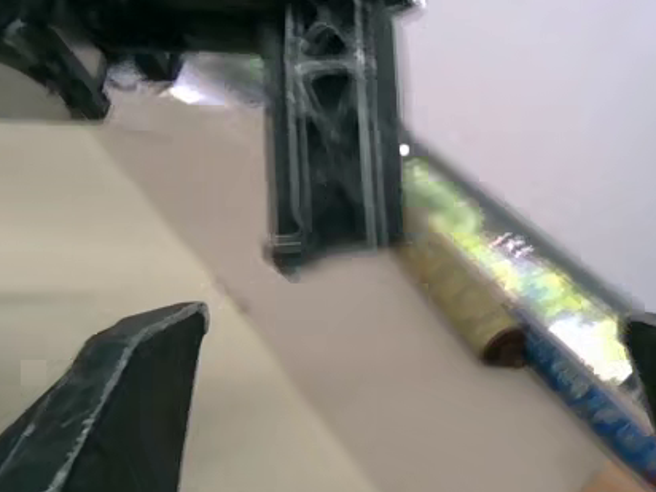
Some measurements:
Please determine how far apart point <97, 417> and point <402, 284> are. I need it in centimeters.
Between point <97, 417> and point <402, 284>, the distance is 53.6 cm.
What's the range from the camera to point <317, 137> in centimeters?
Measured from the camera, point <317, 137> is 11.8 cm away.
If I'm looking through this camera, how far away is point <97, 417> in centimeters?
From the lens, point <97, 417> is about 6.6 cm away.
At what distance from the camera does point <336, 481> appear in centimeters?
The camera depth at point <336, 481> is 34.4 cm.
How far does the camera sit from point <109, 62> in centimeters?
The camera is separated from point <109, 62> by 14.8 cm.
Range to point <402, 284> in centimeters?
The camera is separated from point <402, 284> by 59.3 cm.
